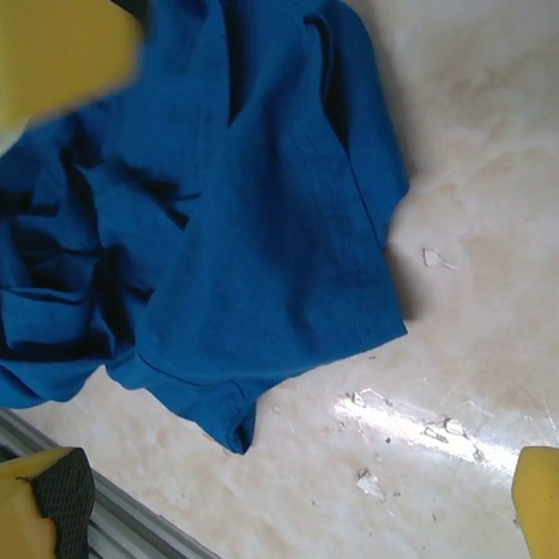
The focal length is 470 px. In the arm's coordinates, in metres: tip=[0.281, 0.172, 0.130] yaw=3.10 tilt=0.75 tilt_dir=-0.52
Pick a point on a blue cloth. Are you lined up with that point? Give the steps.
Blue cloth: at (151, 218)
Where the gripper would land if it went straight down: (494, 350)
Offset right in the picture ≈ -0.174 m
Offset up in the picture ≈ 0.055 m
Picture right, in the arm's axes = (cos(yaw), sin(yaw)) = (cos(3.10), sin(3.10)) = (-0.999, 0.042)
Picture up, in the arm's axes = (-sin(yaw), cos(yaw)) = (-0.042, -0.999)
Move = offset right × picture right + offset up × picture up = -0.174 × (-0.999, 0.042) + 0.055 × (-0.042, -0.999) = (0.172, -0.062) m
Goal = tip + move = (0.281, 0.172) + (0.172, -0.062) = (0.453, 0.110) m
Length of the move = √(0.172² + (-0.062)²) = 0.183 m
Lined up (within 0.02 m)? 0.183 ≥ 0.02, so no
